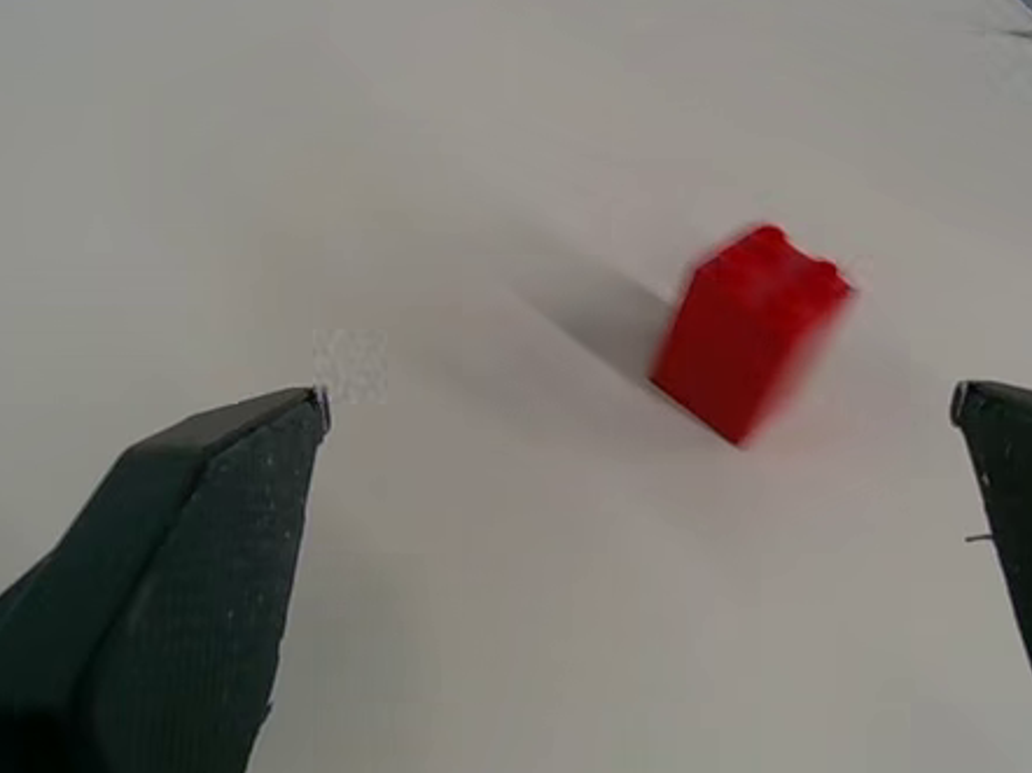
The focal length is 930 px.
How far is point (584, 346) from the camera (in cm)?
23.7
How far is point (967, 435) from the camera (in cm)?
10.2
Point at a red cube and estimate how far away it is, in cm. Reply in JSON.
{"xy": [748, 330], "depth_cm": 20.3}
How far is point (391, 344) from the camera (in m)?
0.22
